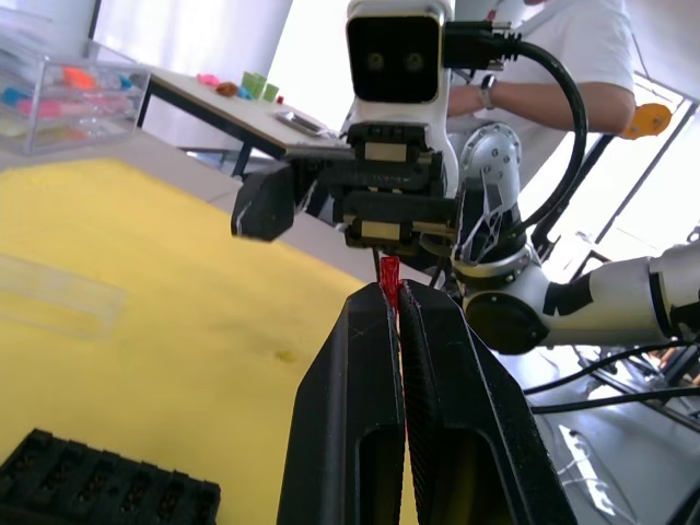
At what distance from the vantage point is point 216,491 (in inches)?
8.00

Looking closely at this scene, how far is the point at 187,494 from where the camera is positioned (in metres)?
0.196

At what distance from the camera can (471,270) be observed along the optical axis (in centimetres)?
34.8

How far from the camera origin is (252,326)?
38.2cm

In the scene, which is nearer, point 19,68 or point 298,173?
point 298,173

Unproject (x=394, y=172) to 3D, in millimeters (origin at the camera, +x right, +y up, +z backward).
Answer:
(22, 39, -196)

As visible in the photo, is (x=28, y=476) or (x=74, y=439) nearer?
(x=28, y=476)

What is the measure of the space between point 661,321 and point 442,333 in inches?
12.31

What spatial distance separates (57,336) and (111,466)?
4.95 inches

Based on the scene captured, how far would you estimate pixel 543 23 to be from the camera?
0.918 meters

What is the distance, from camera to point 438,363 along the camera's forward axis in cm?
6.6

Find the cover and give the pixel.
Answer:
[60, 293]

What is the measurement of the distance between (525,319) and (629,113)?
740 mm

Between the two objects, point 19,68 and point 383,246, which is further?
point 19,68

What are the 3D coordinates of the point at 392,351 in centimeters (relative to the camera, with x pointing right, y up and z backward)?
(0.7, -1.5, -6.8)

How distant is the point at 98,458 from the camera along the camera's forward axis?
0.191m

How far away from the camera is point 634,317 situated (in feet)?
1.020
